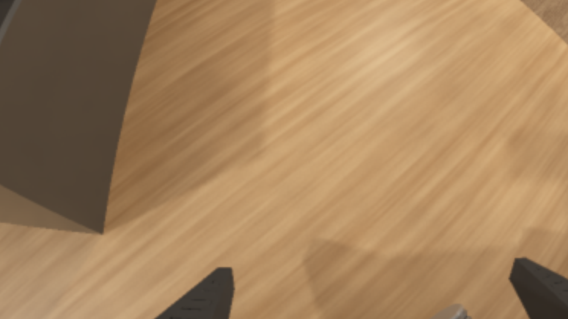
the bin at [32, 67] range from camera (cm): 9.5
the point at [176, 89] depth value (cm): 17.3
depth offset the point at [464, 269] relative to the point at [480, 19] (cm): -5.1
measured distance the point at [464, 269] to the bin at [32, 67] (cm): 17.5
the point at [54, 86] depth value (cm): 10.8
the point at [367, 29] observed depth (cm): 18.7
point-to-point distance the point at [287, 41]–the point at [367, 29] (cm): 4.2
